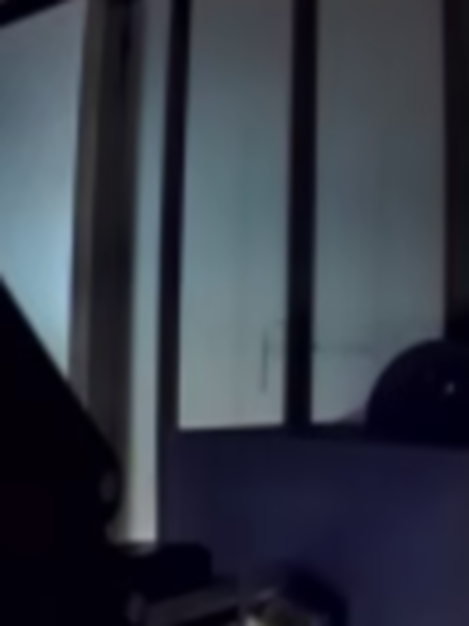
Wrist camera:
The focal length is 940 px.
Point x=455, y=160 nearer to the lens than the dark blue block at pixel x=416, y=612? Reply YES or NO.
NO
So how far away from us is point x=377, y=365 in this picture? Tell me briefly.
Point x=377, y=365 sits about 10.1 inches away.
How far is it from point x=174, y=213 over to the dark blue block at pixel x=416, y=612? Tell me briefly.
approx 6.9 inches
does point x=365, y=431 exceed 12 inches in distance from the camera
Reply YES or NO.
NO
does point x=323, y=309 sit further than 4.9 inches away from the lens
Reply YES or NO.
YES
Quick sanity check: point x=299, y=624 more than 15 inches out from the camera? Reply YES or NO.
NO
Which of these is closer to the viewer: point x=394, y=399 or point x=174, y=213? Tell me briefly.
Point x=394, y=399 is closer.
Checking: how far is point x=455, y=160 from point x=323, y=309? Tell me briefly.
Just about 2.2 inches.
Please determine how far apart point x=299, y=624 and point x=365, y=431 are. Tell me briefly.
approx 1.6 inches
